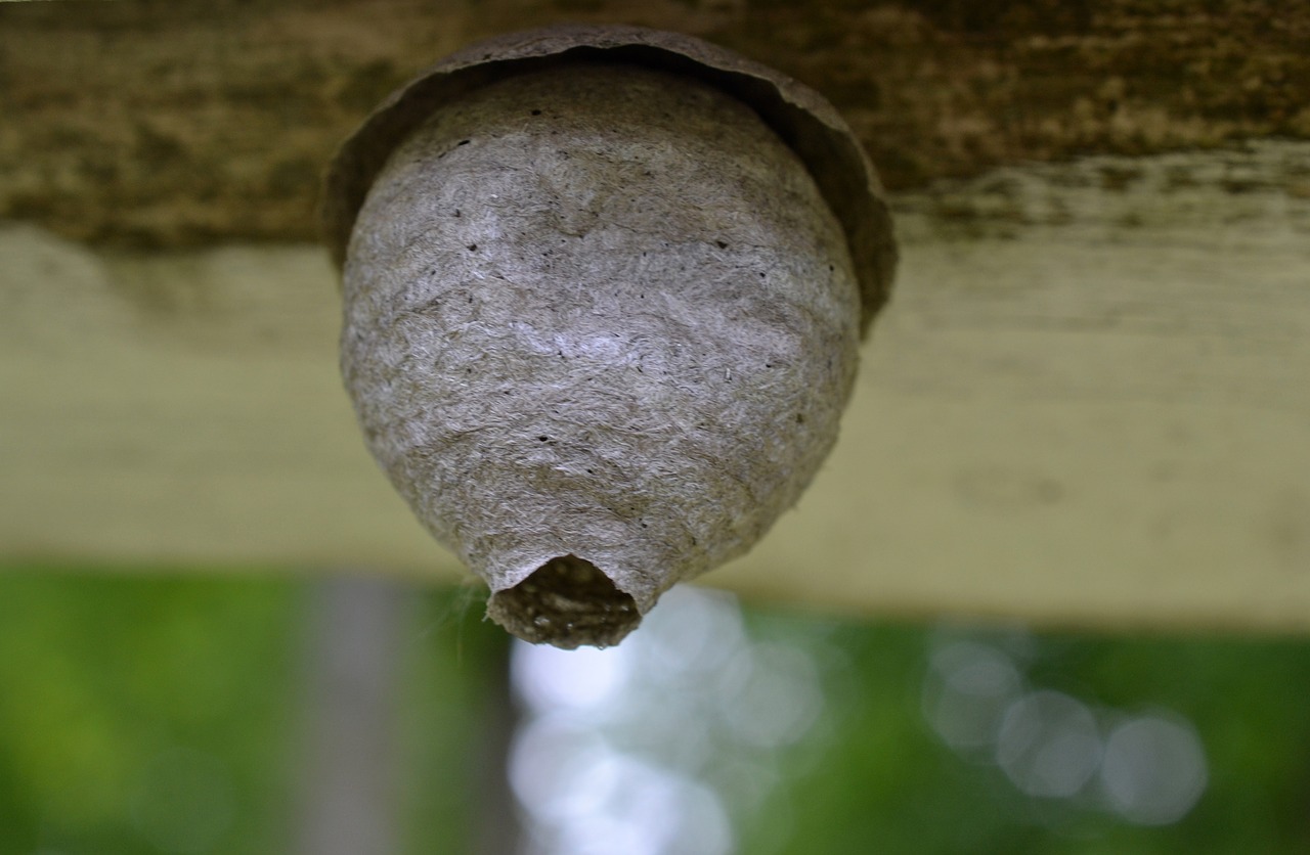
From where this photo was taken, how far away is the nest outer envelope seen at (x=581, y=311) (centimeters)? Format: JSON
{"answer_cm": 16.9}
From where this photo was taken, how far away is the nest entrance hole (centimeters)? Format: JSON
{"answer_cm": 18.1}
From where this photo was taken, how far away is pixel (x=1221, y=329) (centimeters)? Format: JSON
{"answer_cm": 22.2}
